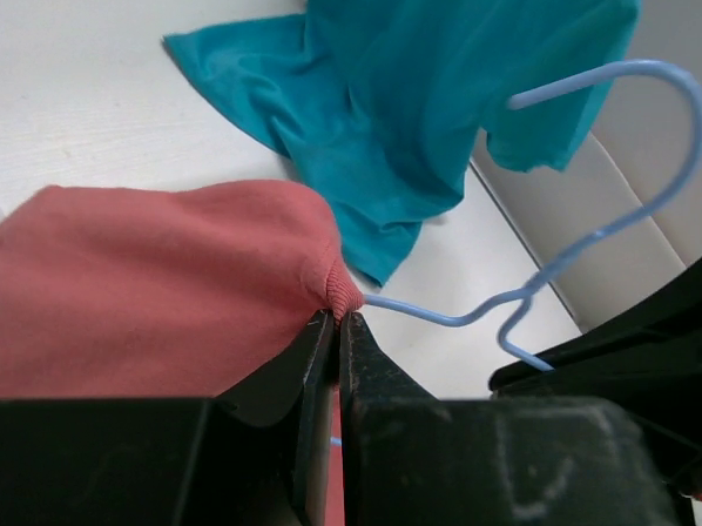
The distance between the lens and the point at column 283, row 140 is 51.8cm.
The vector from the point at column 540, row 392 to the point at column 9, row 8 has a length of 57.5cm.
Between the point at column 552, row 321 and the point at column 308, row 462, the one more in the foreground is the point at column 308, row 462.
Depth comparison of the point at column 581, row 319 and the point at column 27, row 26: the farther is the point at column 581, row 319.
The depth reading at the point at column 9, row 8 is 45.3cm.
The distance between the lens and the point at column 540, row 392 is 18.3cm.
